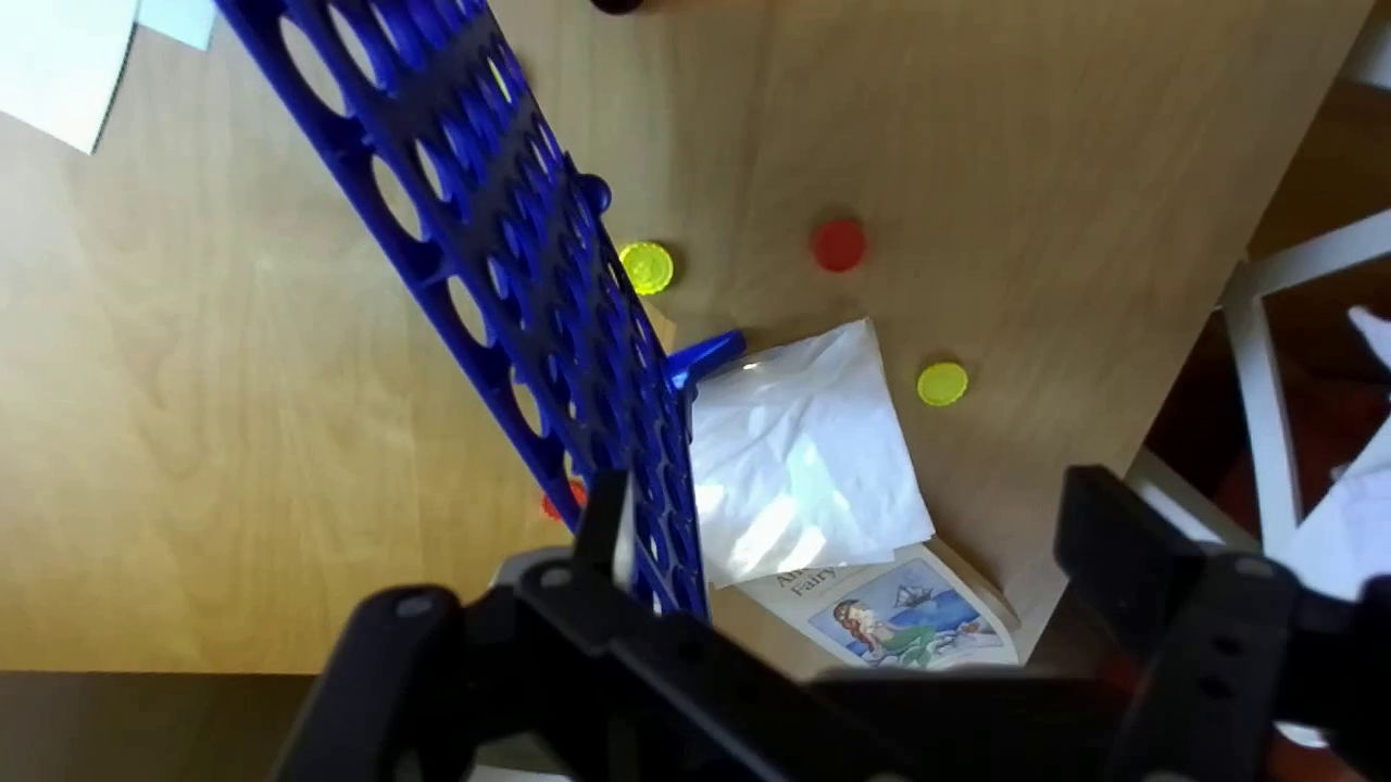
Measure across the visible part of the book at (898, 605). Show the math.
Physical span ≈ 16.8 cm
Opposite edges: (777, 614), (1002, 599)
Span in pixels = √((1002 − 777)² + (614 − 599)²) = 225 px
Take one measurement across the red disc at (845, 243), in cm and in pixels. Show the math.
Physical span ≈ 3.1 cm
Opposite edges: (814, 254), (865, 237)
Span in pixels = √((865 − 814)² + (254 − 237)²) = 54 px
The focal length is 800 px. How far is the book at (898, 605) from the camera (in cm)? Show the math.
Depth = focal length × physical span ÷ span in pixels = 800 × 16.8 ÷ 225 = 59.7 cm
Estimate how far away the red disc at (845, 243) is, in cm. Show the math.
Depth = focal length × physical span ÷ span in pixels = 800 × 3.1 ÷ 54 = 45.9 cm
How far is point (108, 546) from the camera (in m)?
0.536
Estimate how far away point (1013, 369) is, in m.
0.521
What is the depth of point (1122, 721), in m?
0.086
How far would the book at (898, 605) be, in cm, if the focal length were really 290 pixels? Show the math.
Depth = focal length × physical span ÷ span in pixels = 290 × 16.8 ÷ 225 = 21.7 cm
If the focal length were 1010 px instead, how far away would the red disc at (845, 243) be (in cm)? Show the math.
Depth = focal length × physical span ÷ span in pixels = 1010 × 3.1 ÷ 54 = 58.0 cm
